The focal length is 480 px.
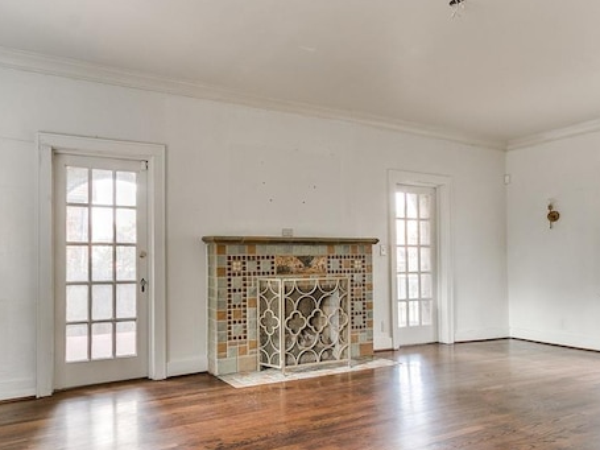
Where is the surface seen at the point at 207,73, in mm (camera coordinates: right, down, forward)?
(-775, -1270, 4110)

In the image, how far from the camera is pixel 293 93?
15.0 feet

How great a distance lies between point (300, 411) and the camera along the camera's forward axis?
3241 millimetres

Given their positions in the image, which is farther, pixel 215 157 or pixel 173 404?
pixel 215 157

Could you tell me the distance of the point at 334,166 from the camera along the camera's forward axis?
16.8ft

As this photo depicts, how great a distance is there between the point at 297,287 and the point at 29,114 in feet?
8.55

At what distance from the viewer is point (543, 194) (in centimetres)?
593

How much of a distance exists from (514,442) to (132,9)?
3418mm

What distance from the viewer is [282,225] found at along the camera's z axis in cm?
478

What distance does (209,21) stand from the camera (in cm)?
322

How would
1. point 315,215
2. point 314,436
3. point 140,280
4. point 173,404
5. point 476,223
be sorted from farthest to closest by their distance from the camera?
point 476,223 → point 315,215 → point 140,280 → point 173,404 → point 314,436

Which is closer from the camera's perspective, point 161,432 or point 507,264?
point 161,432

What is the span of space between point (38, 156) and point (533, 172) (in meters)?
5.45

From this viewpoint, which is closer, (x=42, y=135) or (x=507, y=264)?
(x=42, y=135)

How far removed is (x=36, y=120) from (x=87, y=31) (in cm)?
88

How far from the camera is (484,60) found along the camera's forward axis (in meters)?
3.82

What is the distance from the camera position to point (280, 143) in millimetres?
4820

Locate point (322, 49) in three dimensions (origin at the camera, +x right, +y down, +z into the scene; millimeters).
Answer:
(166, -1296, 3636)

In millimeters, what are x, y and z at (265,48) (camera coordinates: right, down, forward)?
(-253, -1300, 3621)

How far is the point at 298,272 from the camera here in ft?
15.3

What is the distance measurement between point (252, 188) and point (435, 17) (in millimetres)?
2209

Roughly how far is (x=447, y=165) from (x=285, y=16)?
3403 millimetres

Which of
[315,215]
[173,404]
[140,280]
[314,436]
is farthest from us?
[315,215]
